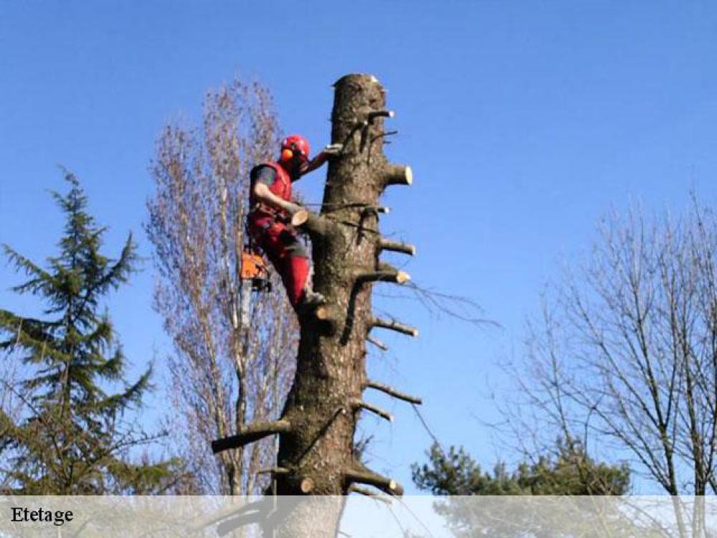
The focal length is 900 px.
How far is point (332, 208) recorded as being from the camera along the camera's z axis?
424 cm

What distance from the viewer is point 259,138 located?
536 inches

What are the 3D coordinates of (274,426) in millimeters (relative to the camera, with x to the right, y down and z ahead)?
(-354, 662, 3793)

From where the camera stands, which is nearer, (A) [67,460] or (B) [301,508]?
(B) [301,508]

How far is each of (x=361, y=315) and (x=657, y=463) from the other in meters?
6.67

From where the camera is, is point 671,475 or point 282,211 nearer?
point 282,211

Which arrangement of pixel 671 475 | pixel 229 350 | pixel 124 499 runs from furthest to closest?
pixel 229 350 > pixel 671 475 > pixel 124 499

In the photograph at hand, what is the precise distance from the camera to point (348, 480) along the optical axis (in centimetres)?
378

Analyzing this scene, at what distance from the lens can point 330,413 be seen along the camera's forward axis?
3.80 m

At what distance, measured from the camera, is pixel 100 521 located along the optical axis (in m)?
6.06

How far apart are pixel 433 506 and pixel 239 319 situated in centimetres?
365

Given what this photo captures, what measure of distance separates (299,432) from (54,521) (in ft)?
10.3

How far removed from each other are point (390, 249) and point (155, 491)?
5719mm

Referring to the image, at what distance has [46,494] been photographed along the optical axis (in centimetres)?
624

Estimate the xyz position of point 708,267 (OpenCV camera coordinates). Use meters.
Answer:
(3.83, -0.01, 9.86)

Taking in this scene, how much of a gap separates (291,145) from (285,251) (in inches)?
23.4

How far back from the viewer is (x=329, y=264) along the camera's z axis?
4090 mm

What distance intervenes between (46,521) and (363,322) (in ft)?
11.3

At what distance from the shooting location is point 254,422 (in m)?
3.95

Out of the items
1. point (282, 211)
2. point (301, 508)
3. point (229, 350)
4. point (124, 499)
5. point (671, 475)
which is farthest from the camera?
point (229, 350)

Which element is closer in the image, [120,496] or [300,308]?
[300,308]

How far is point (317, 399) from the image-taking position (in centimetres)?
384

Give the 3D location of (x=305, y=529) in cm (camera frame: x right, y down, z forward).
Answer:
(-22, 105, 365)
